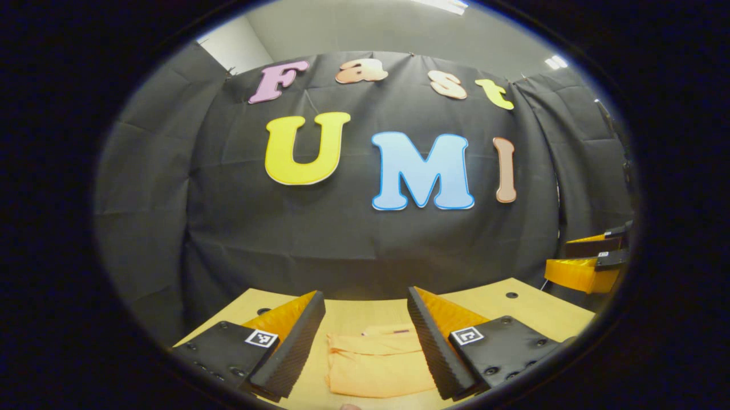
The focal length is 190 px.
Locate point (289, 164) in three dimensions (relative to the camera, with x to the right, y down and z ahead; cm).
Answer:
(-26.9, -18.7, 58.5)

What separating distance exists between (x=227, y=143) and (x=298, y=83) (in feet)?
1.406

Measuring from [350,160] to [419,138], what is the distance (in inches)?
10.71

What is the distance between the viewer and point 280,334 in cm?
6.6

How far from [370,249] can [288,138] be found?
0.545 metres

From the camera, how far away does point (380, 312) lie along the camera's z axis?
51.1 cm

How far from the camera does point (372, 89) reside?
577 millimetres

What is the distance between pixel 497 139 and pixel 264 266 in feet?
3.704

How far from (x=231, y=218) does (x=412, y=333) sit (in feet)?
2.521

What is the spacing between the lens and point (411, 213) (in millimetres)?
611

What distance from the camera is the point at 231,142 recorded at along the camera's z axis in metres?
0.567

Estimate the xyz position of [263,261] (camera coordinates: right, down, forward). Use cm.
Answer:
(-39.3, 21.9, 59.8)

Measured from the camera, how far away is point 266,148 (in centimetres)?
58.4

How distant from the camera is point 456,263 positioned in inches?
24.53

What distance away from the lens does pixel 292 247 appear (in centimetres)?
60.0

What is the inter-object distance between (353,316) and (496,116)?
1118mm

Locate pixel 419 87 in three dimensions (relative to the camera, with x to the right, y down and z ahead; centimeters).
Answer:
(23.1, -60.0, 58.8)

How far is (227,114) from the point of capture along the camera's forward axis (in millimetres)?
559
